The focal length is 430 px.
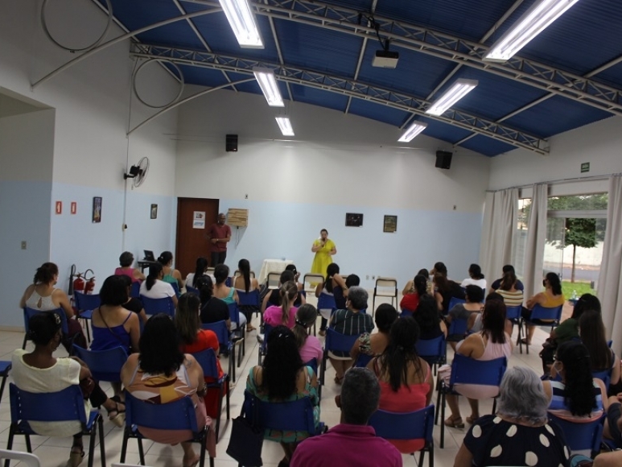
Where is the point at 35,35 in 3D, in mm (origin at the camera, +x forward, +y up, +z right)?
(5251, 2417, -3355)

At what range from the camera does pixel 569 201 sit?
24.8 ft

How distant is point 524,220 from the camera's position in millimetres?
9106

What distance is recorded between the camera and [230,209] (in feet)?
35.2

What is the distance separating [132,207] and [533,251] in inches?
300

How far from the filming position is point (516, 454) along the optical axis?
1.87 metres

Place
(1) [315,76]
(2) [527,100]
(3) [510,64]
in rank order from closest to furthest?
(3) [510,64]
(2) [527,100]
(1) [315,76]

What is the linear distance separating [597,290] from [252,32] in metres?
5.79

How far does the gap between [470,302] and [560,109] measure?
3778 mm

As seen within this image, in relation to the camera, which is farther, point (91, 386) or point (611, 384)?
point (611, 384)

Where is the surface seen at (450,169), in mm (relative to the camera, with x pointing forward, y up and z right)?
(10785, 1600, 3481)

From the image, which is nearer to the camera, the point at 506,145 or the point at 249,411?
the point at 249,411

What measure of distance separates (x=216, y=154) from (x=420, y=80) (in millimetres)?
5572

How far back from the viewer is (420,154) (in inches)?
423

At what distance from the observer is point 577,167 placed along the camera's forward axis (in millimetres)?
6946

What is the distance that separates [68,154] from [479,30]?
5695 mm

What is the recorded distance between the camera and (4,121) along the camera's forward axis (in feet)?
19.1

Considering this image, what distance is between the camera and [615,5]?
12.7 ft

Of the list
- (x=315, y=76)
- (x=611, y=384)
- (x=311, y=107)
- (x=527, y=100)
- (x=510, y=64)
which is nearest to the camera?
(x=611, y=384)

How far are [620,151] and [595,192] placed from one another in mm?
815

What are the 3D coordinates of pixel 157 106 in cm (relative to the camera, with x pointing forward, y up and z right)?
(904, 266, -323)

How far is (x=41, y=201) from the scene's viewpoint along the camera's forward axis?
5.76 meters
